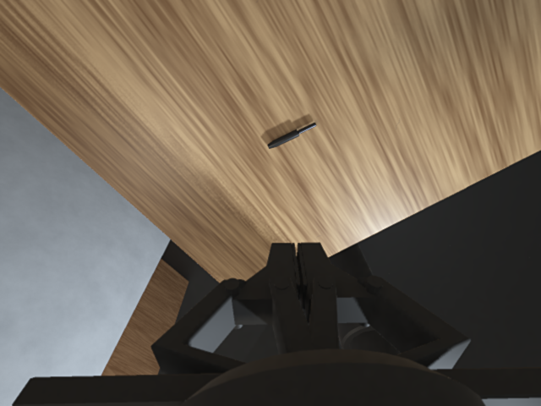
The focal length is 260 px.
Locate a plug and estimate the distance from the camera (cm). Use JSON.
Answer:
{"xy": [289, 136], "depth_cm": 24.7}

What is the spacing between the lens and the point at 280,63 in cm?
22.3

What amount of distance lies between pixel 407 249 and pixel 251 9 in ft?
5.287

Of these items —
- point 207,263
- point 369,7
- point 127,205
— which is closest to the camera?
point 369,7

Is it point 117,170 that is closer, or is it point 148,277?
point 117,170

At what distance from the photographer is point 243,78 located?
0.747ft

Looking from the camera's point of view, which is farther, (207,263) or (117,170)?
(207,263)

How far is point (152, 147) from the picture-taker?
0.257m

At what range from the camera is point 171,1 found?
20.1 cm

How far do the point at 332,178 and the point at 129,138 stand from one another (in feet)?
0.673

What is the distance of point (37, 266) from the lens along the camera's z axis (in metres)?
0.472

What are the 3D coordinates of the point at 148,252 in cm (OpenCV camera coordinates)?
(-32.8, 13.3, 70.6)

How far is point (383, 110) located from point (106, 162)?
273 millimetres

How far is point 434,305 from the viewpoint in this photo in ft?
5.825

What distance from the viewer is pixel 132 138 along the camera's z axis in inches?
9.93

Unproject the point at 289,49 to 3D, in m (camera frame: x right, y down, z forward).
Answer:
(0.016, -0.127, 0.218)

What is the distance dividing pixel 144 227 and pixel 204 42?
2.104 ft

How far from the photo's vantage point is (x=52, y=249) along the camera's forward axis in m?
0.508
